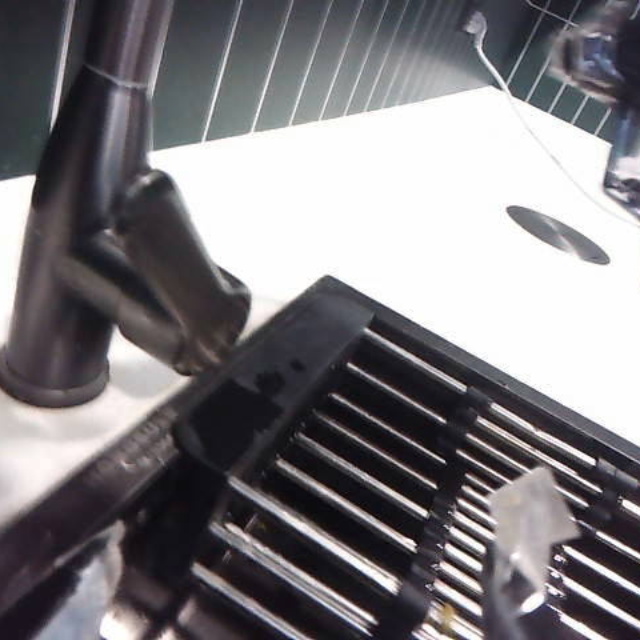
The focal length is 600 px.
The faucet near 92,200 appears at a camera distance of 8.8 inches.
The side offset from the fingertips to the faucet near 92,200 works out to 3.4 inches to the left.
